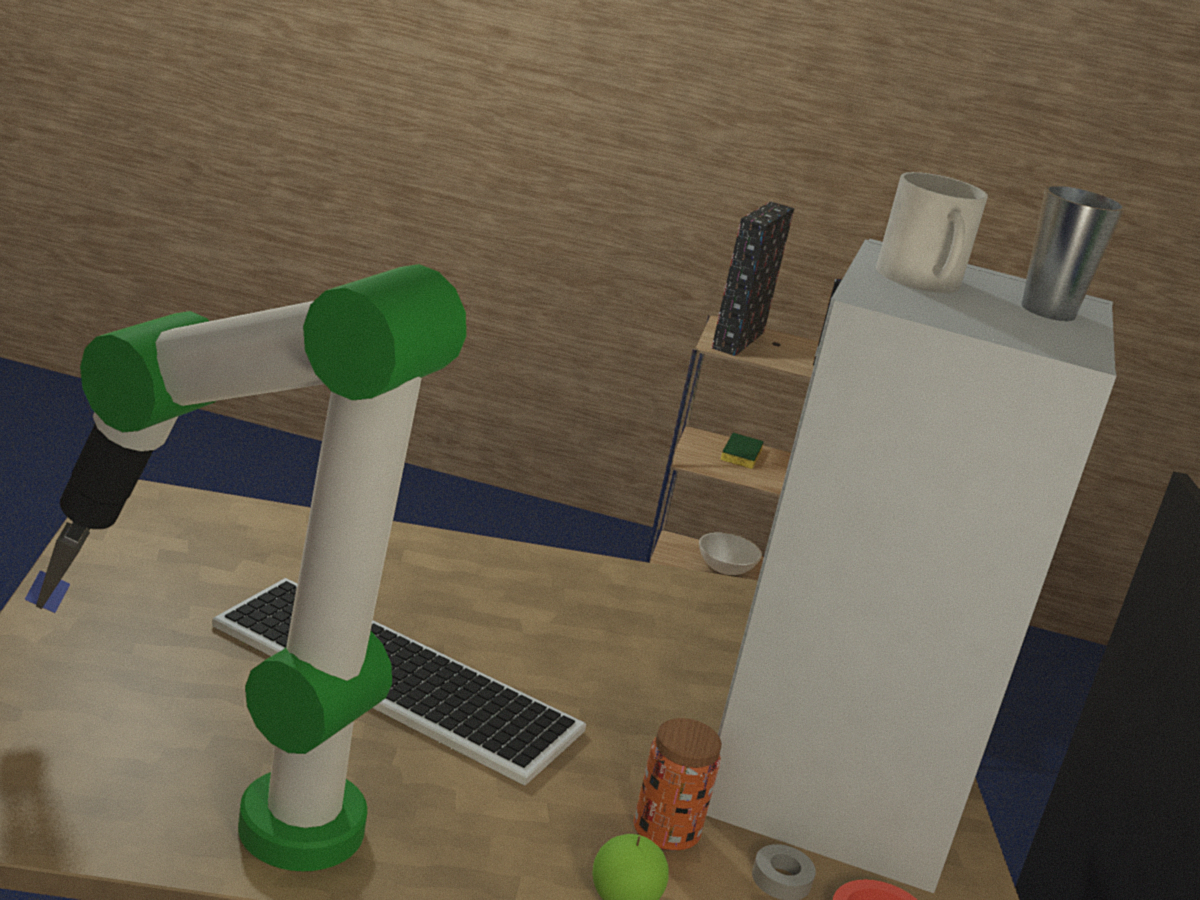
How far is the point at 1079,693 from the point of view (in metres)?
3.80

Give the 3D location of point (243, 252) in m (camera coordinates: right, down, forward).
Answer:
(-0.978, -0.542, 4.137)

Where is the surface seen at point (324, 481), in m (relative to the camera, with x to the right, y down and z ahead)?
(-0.234, 0.027, 1.279)

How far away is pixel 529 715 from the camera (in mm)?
1687

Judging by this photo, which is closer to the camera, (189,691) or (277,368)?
(277,368)

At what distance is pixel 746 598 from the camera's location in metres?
2.05

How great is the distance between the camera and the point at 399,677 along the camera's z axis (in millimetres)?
1708

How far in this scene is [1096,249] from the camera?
141.0 cm

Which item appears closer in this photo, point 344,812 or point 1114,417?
point 344,812

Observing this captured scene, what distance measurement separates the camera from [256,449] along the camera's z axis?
164.89 inches

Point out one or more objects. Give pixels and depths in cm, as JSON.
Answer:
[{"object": "cup", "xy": [1068, 250], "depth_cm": 140.9}, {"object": "mug", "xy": [931, 232], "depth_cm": 142.9}]

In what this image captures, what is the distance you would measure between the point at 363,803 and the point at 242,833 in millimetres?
117

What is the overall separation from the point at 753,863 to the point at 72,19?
10.749ft

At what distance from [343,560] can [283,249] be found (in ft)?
9.68

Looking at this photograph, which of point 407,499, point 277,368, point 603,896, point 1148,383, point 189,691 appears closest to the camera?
point 277,368

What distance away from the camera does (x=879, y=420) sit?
1.40 metres

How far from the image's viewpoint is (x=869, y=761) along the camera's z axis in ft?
5.02

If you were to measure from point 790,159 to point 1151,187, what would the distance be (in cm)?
85.9
